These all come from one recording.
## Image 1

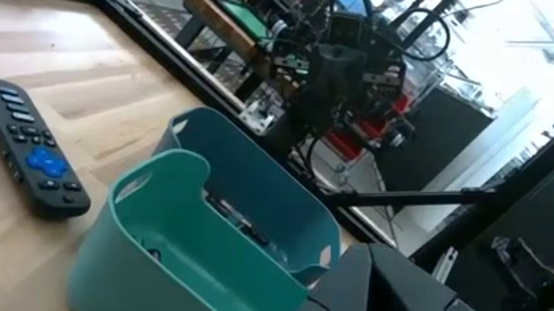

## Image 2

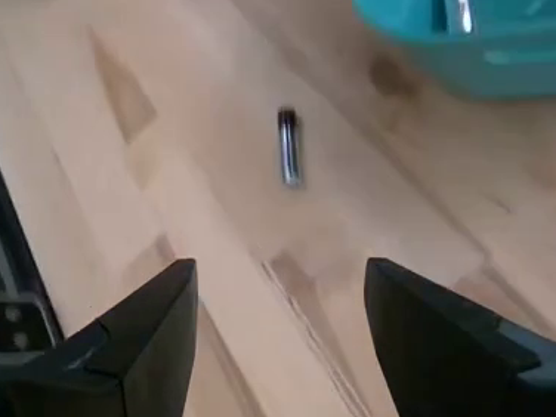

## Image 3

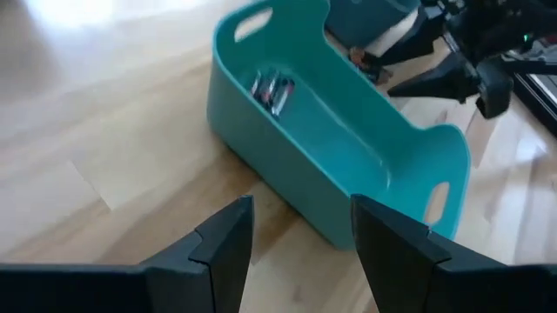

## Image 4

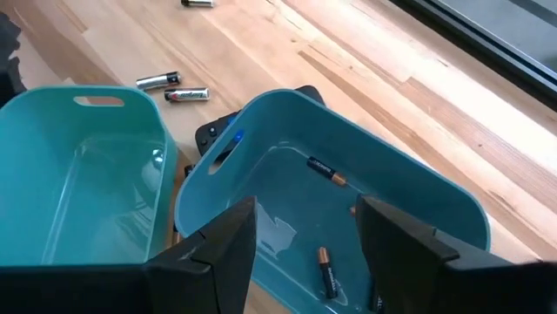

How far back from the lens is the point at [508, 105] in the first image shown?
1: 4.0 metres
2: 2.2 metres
1
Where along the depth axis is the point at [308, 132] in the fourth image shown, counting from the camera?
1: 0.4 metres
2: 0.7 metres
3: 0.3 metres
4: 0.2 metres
3
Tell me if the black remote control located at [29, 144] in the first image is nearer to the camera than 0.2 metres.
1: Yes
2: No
2
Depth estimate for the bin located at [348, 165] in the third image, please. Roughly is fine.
0.3 metres.
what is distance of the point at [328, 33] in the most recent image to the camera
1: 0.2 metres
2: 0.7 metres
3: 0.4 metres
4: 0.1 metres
3
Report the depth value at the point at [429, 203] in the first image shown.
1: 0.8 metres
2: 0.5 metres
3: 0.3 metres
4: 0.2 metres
1
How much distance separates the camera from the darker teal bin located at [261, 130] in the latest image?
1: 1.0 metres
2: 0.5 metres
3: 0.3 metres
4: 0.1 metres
3
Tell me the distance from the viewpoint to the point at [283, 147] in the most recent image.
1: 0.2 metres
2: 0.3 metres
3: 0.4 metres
2
